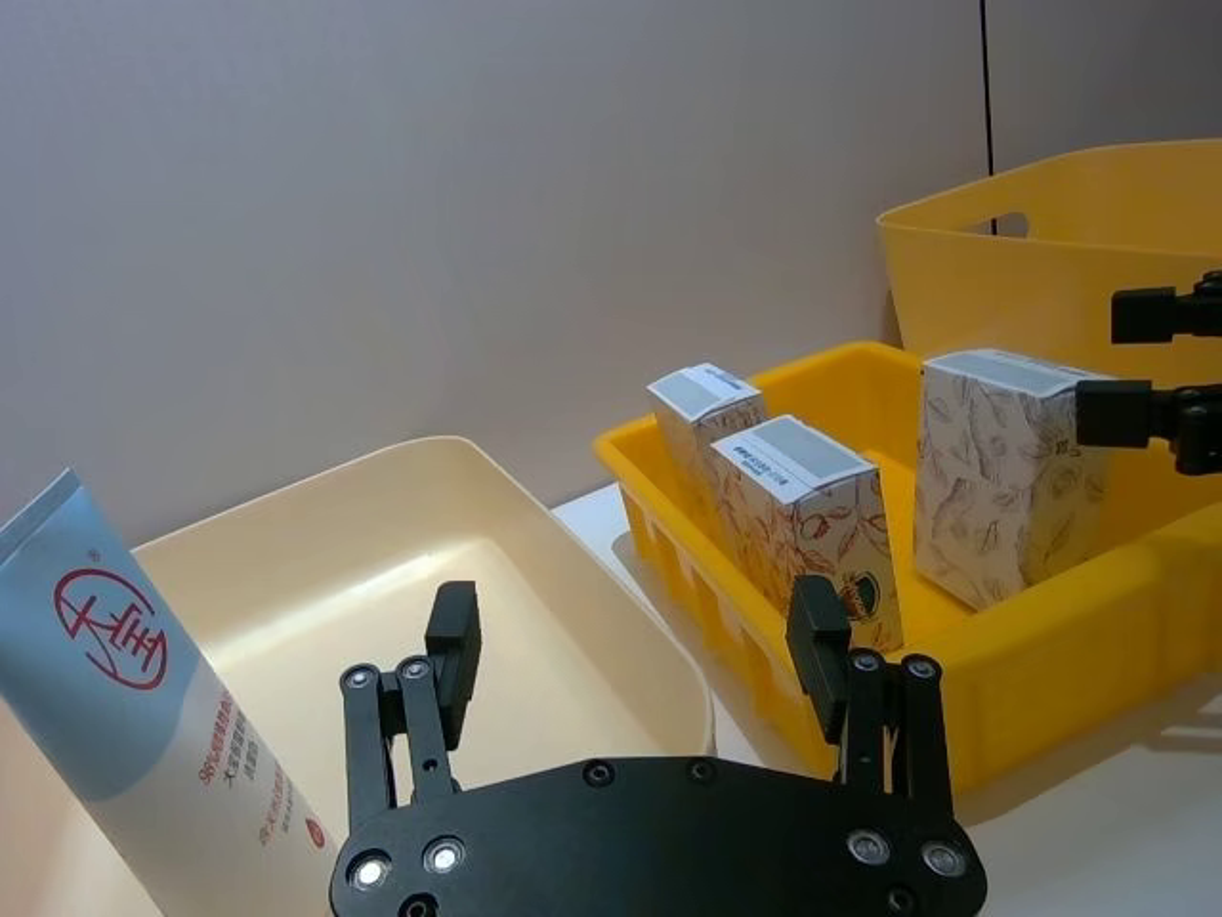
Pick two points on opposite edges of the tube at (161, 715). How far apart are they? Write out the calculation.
Real span ~ 5.0 cm
Opposite edges: (65, 784), (216, 677)
Span in the image = sqrt((216 - 65)**2 + (784 - 677)**2) = 185 px
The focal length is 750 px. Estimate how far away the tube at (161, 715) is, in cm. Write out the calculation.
Distance from the camera = focal length * real span / span in the image = 750 * 5.0 / 185 = 20.3 cm
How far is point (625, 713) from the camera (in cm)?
31.2
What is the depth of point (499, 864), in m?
0.111
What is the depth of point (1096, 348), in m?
0.373
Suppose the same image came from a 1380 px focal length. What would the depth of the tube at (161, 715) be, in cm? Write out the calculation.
Distance from the camera = focal length * real span / span in the image = 1380 * 5.0 / 185 = 37.3 cm
